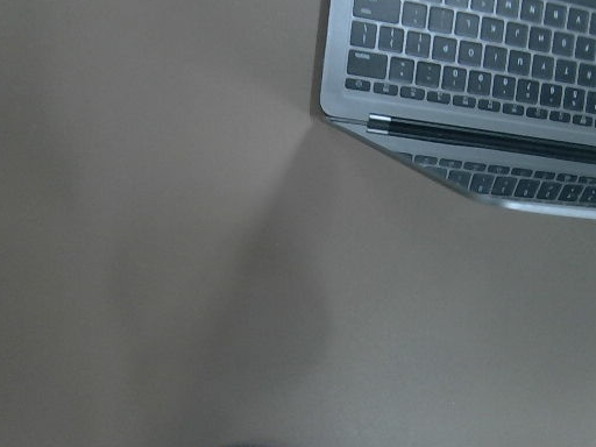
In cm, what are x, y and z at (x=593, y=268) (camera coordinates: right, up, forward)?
(22.3, -3.4, 40.7)

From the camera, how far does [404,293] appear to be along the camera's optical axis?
1.230 feet

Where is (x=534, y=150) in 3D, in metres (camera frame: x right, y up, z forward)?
(0.168, 0.052, 0.381)

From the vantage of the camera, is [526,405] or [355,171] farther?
[526,405]

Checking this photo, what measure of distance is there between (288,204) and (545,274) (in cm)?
20.1

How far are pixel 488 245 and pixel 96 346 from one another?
27.2cm

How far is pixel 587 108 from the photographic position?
38.7 centimetres

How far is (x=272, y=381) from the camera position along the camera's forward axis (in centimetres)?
35.9

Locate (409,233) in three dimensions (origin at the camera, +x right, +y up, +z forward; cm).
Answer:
(7.7, -0.7, 37.3)

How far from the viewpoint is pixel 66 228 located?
1.067 ft

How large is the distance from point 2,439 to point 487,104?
0.37m

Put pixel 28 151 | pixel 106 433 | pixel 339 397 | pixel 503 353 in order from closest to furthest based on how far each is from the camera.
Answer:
1. pixel 28 151
2. pixel 106 433
3. pixel 339 397
4. pixel 503 353

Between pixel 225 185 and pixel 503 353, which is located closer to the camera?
pixel 225 185

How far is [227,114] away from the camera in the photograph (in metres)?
0.34

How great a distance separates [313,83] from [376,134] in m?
0.05

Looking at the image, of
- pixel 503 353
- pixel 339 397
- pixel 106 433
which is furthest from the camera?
pixel 503 353

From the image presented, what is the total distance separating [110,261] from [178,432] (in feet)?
0.39

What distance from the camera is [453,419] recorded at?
0.39m

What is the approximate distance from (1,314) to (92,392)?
71 millimetres

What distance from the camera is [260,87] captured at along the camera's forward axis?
1.128 feet

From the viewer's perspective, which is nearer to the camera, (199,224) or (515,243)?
(199,224)

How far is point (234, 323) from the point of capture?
13.81 inches

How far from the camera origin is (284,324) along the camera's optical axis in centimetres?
35.8
